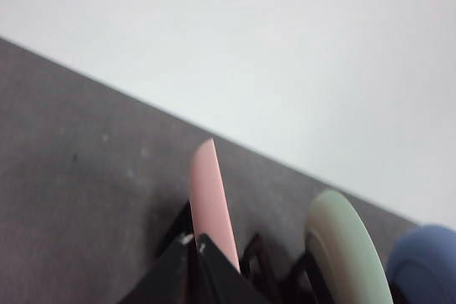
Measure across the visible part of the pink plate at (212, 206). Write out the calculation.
Physical size ≈ 2.9 cm
Edges: (191, 212), (227, 204)
Size in pixels = √((227 - 191)² + (212 - 204)²) = 37 px
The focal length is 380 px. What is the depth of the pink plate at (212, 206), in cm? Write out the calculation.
Depth = focal length × physical size / size in pixels = 380 × 2.9 / 37 = 29.8 cm
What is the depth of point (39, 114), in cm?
53.8
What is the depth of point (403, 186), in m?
0.87
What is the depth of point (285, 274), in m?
0.52
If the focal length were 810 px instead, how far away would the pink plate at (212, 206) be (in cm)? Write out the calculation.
Depth = focal length × physical size / size in pixels = 810 × 2.9 / 37 = 63.5 cm
